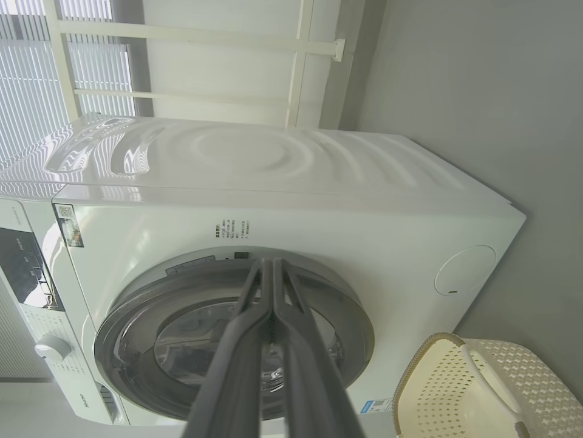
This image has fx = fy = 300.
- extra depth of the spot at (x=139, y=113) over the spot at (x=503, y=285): 69.5 cm
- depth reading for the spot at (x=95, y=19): 104.5 cm
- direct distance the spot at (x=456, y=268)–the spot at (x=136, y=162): 56.1 cm
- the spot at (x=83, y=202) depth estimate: 35.4 cm
